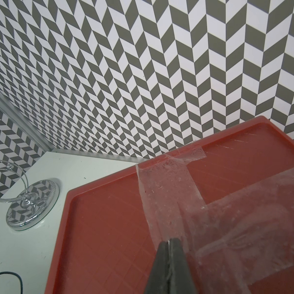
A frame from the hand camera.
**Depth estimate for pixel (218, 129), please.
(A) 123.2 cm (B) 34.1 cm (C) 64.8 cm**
(B) 34.1 cm

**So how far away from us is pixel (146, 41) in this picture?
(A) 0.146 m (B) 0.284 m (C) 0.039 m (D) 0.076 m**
(B) 0.284 m

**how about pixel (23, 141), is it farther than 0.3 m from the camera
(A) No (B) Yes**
(B) Yes

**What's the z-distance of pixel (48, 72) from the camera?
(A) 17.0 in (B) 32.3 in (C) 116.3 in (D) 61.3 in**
(A) 17.0 in

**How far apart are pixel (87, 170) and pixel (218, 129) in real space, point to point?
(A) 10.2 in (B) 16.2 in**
(B) 16.2 in

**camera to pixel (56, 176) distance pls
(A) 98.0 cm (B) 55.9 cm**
(B) 55.9 cm

